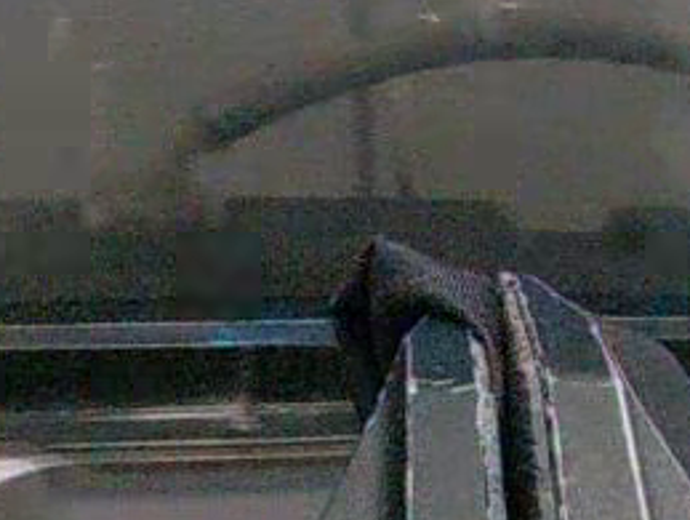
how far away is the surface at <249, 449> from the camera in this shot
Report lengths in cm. 30.6 centimetres
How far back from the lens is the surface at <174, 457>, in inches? 11.9 inches
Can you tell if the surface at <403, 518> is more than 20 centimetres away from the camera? Nope
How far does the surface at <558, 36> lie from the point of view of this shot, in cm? 29.8 centimetres
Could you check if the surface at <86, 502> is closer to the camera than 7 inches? Nope
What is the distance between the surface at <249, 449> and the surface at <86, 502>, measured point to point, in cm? 4.7 centimetres
